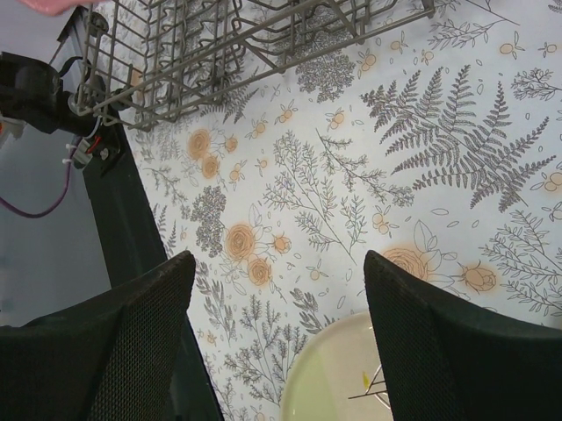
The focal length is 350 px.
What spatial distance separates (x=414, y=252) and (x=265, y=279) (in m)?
0.147

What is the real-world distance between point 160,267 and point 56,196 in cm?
64.6

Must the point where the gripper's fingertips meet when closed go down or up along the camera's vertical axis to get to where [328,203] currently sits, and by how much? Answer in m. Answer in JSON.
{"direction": "up", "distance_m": 0.029}

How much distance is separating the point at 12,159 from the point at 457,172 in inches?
37.25

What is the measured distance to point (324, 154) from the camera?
33.1 centimetres

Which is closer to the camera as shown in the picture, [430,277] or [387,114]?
[430,277]

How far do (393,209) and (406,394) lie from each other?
0.205 metres

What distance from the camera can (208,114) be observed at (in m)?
0.433

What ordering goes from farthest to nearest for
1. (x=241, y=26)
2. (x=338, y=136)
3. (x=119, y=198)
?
(x=119, y=198) > (x=241, y=26) > (x=338, y=136)

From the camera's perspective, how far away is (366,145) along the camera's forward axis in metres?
0.308

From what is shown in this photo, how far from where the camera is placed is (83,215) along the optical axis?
57.5cm

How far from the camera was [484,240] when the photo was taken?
24.6 cm

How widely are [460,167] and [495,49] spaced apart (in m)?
0.094

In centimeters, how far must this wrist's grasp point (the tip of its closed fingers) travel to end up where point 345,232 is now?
16.8

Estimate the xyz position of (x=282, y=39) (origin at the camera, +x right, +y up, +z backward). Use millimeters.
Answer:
(1, 196, -382)

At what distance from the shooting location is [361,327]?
0.925 ft

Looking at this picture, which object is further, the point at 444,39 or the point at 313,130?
the point at 313,130

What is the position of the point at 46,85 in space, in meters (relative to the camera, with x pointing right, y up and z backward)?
(-0.332, 0.182, -0.482)

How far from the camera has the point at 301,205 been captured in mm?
337

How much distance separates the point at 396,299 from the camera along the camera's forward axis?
0.106 m

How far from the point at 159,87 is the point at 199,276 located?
11.25 inches

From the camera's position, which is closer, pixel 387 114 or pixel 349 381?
pixel 349 381

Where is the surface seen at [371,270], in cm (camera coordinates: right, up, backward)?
(3.5, -2.2, -13.5)

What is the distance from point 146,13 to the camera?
0.552 meters

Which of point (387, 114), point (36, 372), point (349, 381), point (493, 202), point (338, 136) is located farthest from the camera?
point (338, 136)

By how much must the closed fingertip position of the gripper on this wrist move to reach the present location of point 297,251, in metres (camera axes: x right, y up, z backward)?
(0.017, -0.016, -0.183)

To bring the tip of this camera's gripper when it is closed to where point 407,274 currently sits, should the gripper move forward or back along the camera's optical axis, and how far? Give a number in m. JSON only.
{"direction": "back", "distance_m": 0.035}
